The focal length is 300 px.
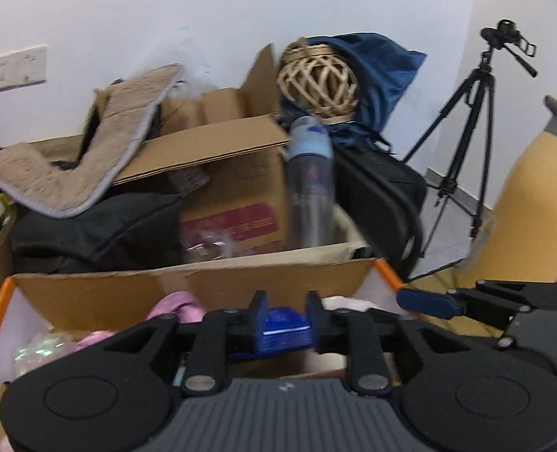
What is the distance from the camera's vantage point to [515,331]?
106 millimetres

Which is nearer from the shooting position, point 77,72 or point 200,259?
point 200,259

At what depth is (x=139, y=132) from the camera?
30.3 centimetres

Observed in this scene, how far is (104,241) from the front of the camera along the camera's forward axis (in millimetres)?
213

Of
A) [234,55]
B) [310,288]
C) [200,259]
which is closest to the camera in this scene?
[310,288]

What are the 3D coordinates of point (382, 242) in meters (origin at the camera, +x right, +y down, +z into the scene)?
(0.126, 0.020, 0.346)

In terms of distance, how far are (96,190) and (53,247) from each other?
0.225 ft

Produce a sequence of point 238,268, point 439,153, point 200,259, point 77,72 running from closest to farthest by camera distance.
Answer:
point 238,268 → point 200,259 → point 77,72 → point 439,153

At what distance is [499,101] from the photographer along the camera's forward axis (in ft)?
3.576

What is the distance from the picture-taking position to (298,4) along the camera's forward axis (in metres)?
0.589

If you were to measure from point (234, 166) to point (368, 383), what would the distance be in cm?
34.2

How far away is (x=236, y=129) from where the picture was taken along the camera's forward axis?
0.328 metres

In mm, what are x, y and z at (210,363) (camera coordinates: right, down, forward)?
(-17, 33, 65)

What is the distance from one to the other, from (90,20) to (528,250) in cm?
85.5

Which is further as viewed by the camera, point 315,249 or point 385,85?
point 385,85

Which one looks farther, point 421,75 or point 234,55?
point 421,75

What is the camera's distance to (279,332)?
20.2 centimetres

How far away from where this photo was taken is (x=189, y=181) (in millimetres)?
362

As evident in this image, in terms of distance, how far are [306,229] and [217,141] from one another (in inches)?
6.35

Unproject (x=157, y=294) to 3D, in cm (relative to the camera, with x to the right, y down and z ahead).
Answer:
(-9.1, 5.1, 20.4)

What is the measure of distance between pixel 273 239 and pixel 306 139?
0.153m

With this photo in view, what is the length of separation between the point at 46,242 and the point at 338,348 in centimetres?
25.2

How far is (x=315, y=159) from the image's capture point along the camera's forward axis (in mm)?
407
